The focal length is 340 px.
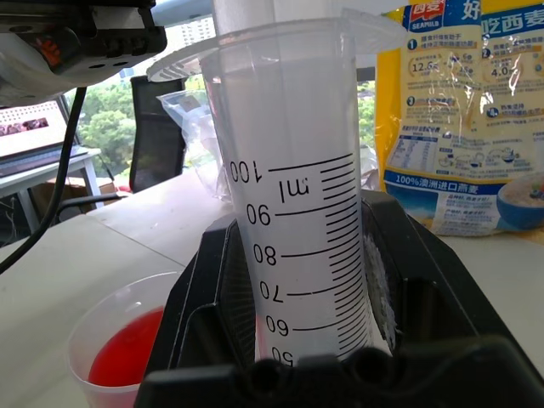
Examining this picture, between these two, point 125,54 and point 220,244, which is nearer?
point 220,244

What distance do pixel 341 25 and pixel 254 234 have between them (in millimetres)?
47

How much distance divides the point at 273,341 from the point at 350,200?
41 millimetres

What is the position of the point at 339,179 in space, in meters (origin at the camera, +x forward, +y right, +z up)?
(0.073, 0.016, 0.005)

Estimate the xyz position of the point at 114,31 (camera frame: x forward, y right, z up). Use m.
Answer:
(0.119, -0.055, 0.062)

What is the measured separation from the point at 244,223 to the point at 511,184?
34.8 centimetres

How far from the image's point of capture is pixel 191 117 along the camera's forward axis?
0.58 m

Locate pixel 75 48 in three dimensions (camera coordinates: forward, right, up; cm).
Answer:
(12.2, -7.0, 5.7)

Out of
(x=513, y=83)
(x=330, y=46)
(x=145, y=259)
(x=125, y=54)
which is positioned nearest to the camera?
(x=330, y=46)

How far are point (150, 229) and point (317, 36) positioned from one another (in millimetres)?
478

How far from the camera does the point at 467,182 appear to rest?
1.087 feet

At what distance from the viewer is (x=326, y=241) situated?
75mm

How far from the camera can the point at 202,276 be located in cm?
6.9

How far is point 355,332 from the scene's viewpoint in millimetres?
85

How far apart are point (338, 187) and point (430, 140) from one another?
0.31m

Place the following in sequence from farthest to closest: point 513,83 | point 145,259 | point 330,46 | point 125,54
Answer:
1. point 145,259
2. point 513,83
3. point 125,54
4. point 330,46

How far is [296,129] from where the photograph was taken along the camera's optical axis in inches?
2.69

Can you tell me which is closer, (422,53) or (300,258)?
(300,258)

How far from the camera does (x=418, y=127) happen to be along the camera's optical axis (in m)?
0.35

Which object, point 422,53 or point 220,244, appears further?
point 422,53

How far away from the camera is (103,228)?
0.53m

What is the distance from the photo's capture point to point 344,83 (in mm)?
71

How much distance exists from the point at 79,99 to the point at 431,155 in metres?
0.31
